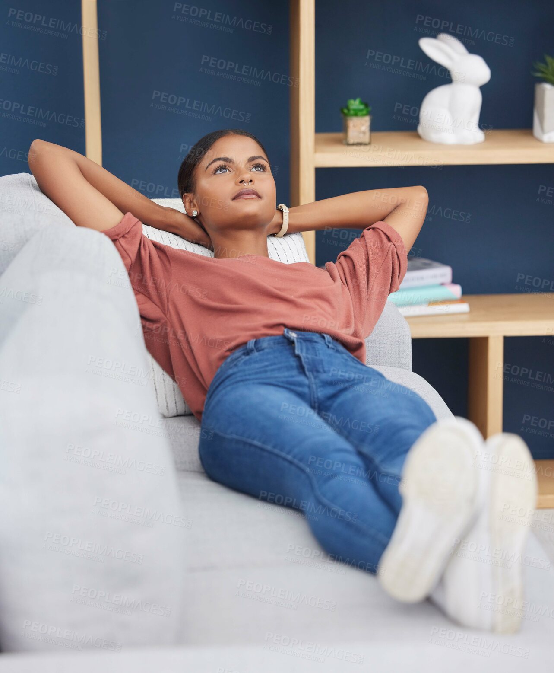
The width of the blue jeans is 0.34 meters.
Physically, the white rabbit figurine is about 0.23 meters in length.
The white rabbit figurine lies at roughly 2.53 meters from the camera.
From where the picture was taken, the salmon pink shirt is about 1.98 meters away.
Lengthwise, the white sneaker @ (x=493, y=542) comes in at around 0.23 meters.
